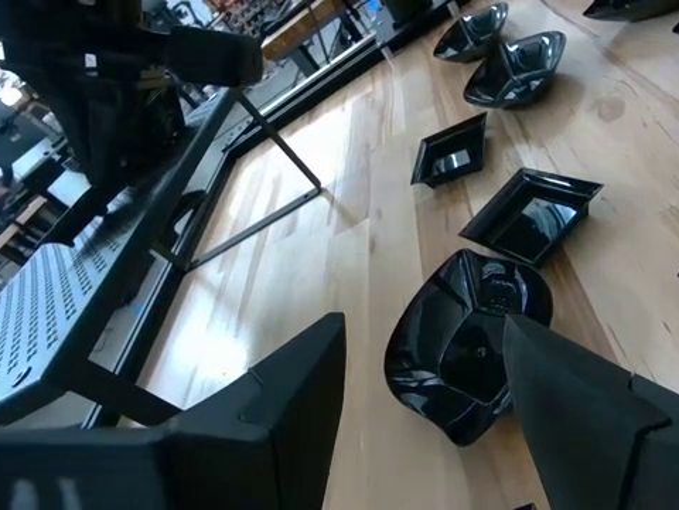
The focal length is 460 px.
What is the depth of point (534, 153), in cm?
33.1
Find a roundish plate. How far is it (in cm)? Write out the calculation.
Pixel: (466, 340)
Endpoints: (426, 418), (506, 259)
Apparent size = √((506 − 426)² + (418 − 259)²) = 178 px
Physical size ≈ 9.0 cm
Distance from the camera = focal length × physical size ÷ apparent size = 460 × 9.0 ÷ 178 = 23.3 cm
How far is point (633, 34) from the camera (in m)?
0.358
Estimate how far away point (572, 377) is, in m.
0.075
